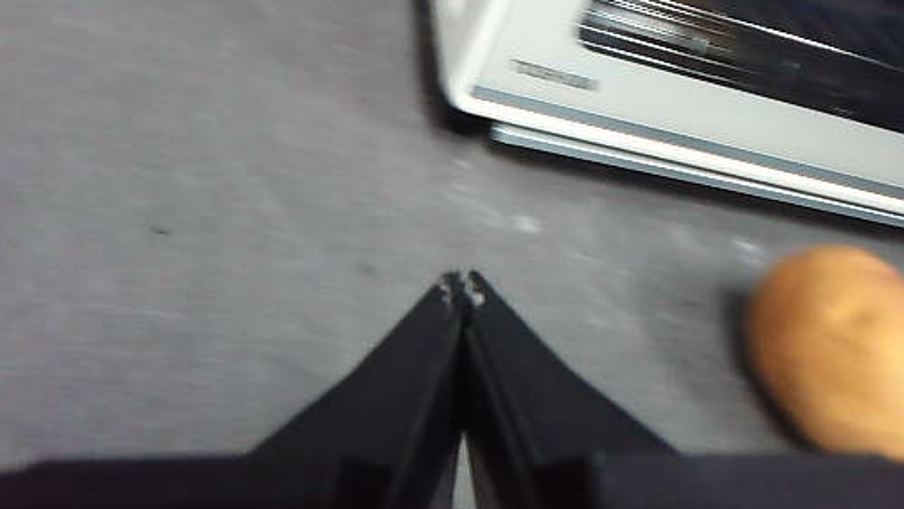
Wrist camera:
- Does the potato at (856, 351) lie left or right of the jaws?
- Right.
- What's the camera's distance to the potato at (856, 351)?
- About 29 centimetres.
